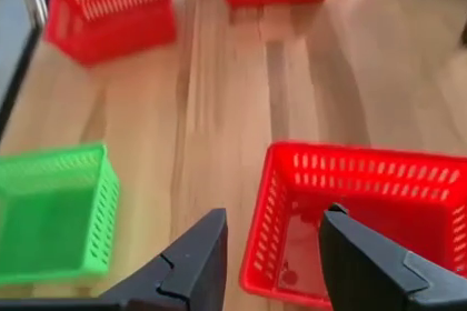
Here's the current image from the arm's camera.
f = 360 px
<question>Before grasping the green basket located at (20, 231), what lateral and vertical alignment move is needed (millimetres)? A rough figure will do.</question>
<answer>222 left, 128 down</answer>
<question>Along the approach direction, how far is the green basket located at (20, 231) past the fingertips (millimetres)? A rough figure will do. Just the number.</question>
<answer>201</answer>
